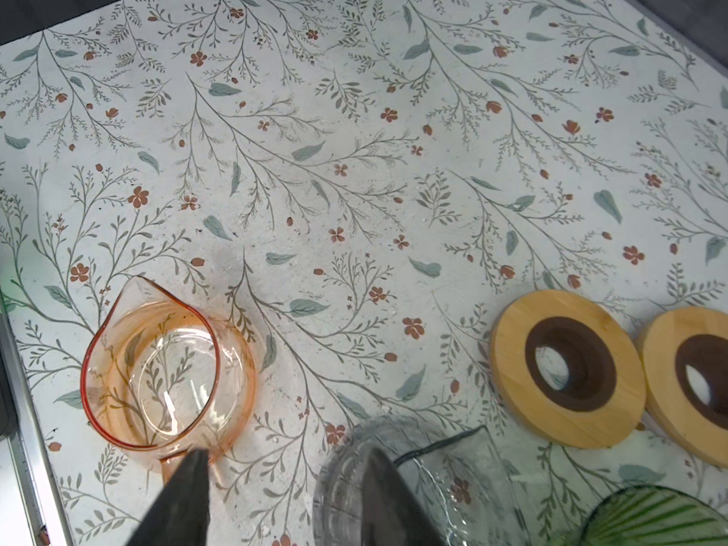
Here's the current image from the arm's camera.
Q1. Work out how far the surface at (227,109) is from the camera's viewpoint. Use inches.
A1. 14.4

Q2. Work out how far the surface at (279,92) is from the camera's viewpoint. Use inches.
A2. 15.1

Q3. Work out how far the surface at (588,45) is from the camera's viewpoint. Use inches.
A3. 18.5

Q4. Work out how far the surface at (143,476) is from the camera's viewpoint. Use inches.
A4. 10.1

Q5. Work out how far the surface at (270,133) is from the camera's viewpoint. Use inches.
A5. 14.4

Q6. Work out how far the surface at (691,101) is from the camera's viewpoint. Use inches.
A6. 18.1

